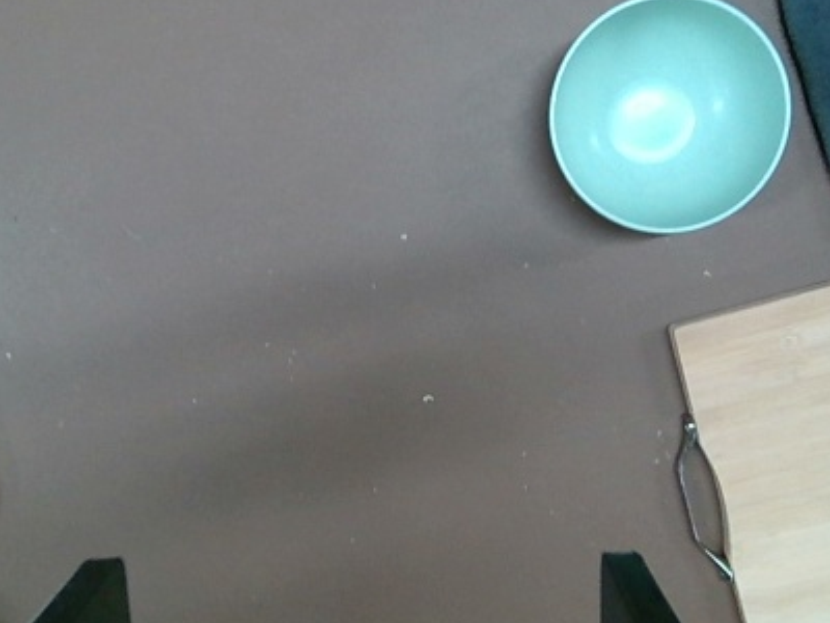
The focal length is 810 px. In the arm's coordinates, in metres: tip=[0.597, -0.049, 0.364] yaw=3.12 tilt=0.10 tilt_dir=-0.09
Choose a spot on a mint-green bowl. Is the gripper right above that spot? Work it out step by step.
Mint-green bowl: pixel (671, 106)
Going straight down, the gripper lands at: (455, 305)
Gap right in the image: about 0.132 m
Gap up in the image: about 0.123 m
Image right, in the arm's axes = (cos(yaw), sin(yaw)) = (cos(3.12), sin(3.12)) = (-1.000, 0.022)
Image up, in the arm's axes = (-sin(yaw), cos(yaw)) = (-0.022, -1.000)
Move = gap right * image right + gap up * image up = 0.132 * (-1.000, 0.022) + 0.123 * (-0.022, -1.000) = (-0.135, -0.120) m
Goal = tip + move = (0.597, -0.049) + (-0.135, -0.120) = (0.462, -0.169) m
Length of the move = sqrt((-0.135)^2 + (-0.120)^2) = 0.181 m
Lined up (within 0.02 m)? 0.181 >= 0.02, so no
